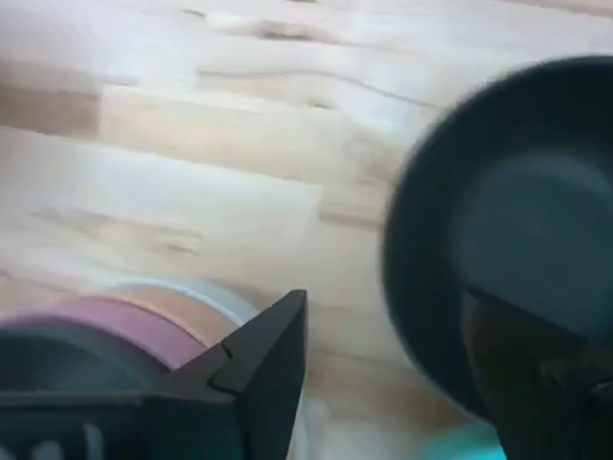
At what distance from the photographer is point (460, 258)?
209 millimetres

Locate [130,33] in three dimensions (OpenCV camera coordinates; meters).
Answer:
(-0.105, -0.118, 0.261)

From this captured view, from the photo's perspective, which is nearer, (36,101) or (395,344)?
(395,344)

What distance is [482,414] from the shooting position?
0.518 ft

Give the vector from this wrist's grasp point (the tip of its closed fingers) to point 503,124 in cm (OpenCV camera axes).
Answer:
(6.7, -6.6, 7.0)

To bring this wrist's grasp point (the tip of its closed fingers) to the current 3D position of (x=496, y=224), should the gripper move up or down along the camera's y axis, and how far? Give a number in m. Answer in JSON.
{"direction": "up", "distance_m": 0.022}

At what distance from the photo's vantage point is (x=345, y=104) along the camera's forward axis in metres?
0.234

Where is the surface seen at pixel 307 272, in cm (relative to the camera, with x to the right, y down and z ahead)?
(0.1, 2.5, 24.9)

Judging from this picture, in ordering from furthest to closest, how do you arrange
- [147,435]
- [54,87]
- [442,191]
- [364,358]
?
[54,87], [364,358], [442,191], [147,435]

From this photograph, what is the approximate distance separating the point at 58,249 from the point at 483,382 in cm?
28.3

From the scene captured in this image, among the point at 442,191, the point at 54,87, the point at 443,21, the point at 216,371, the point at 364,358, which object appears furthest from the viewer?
the point at 54,87

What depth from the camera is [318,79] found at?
237 mm

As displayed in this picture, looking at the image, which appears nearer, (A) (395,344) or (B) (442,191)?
(B) (442,191)

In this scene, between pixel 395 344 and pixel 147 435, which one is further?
pixel 395 344

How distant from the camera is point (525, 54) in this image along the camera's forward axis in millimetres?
209

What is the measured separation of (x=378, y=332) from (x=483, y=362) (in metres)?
0.154

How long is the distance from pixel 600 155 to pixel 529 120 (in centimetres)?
4.2

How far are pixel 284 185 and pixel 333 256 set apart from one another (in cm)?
5.1

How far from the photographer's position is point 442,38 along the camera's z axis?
8.60 inches

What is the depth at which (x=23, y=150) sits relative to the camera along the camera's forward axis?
286mm

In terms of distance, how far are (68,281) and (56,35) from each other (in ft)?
0.512

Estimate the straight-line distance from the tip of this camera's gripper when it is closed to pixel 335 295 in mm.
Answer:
140

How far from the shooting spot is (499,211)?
20.4 cm

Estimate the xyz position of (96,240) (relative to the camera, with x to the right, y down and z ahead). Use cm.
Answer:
(-13.4, 0.7, 28.0)

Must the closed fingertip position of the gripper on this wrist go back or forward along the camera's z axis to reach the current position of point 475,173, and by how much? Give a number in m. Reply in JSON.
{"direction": "forward", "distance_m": 0.091}

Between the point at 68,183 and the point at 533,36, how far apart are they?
29.0 centimetres

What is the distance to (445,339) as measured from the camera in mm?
186
